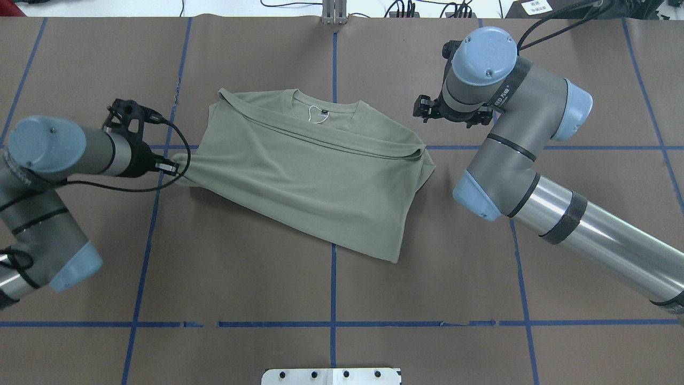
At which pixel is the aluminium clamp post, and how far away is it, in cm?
(334, 11), 99.0 cm
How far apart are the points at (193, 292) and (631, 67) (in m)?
1.223
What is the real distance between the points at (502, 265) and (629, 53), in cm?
71.8
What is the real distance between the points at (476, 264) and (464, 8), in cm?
78.6
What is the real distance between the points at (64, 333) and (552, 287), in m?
0.998
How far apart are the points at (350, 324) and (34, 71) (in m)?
1.028
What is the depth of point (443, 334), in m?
0.755
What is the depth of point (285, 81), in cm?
96.4
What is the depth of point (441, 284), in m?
0.789
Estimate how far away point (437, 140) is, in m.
0.907
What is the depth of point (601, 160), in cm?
89.3
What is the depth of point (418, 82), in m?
0.972
